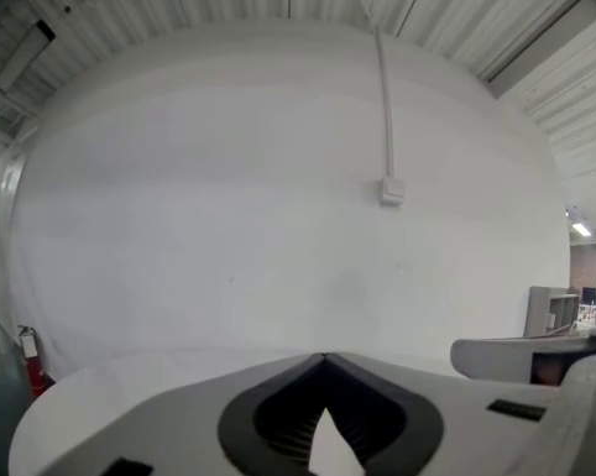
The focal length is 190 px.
How far does the surface at (341, 233) lie from the point of view of this shot, in cm? Roughly is fine. Leave out the unit.
61
How far does the surface at (449, 236) lie from the point of view of this shot, in cm? Roughly is fine. Leave out the unit.
62
How far does the surface at (235, 308) lie from the point of view of this shot, in cm? Roughly is fine. Leave out the unit.
56
How far does the surface at (145, 242) lie from the point of view of this shot, in cm? Roughly is fine. Leave out the unit.
59
